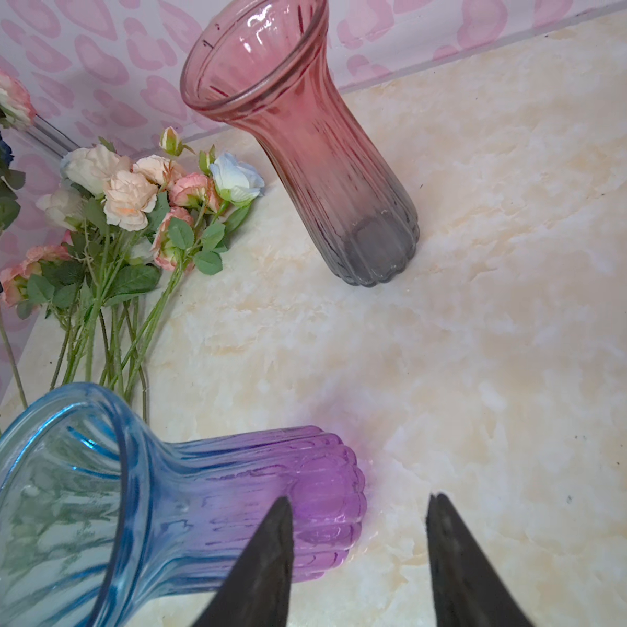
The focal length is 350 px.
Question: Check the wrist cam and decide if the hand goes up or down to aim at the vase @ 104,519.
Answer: down

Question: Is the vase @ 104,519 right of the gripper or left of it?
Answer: left

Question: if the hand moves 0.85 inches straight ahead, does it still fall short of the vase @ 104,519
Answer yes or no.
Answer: yes

